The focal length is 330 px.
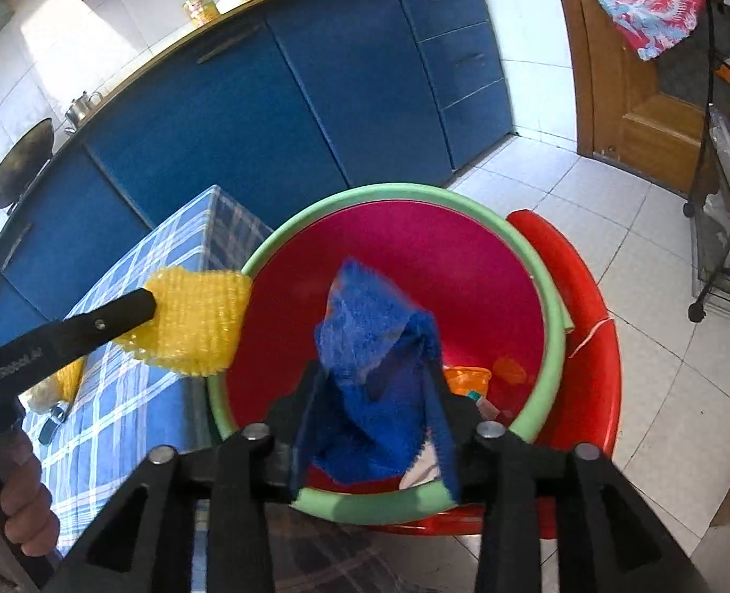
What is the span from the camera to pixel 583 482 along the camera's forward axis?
5.3 cm

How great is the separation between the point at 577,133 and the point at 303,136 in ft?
3.125

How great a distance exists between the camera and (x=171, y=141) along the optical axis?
54.8cm

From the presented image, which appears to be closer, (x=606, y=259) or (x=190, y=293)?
(x=190, y=293)

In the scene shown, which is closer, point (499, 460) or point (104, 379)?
point (499, 460)

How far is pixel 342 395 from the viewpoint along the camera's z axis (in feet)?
0.352

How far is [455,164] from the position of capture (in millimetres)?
1048

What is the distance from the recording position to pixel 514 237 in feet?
0.687

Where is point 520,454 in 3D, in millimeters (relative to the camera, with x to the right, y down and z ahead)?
(37, 38, 65)

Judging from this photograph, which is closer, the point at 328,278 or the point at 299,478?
the point at 299,478

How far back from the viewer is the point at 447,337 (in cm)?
38.5

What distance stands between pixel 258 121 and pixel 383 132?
35.8 cm

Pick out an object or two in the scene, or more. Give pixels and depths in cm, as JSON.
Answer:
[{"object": "cloth", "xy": [377, 359], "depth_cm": 10.8}, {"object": "bin", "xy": [548, 306], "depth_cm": 17.3}]

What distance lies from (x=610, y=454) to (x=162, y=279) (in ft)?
0.918

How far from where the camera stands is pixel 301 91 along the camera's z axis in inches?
25.55

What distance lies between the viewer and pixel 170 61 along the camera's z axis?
447 mm

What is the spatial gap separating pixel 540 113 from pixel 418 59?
21.94 inches

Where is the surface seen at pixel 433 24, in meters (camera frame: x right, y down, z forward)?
(0.197, -0.804, 0.703)
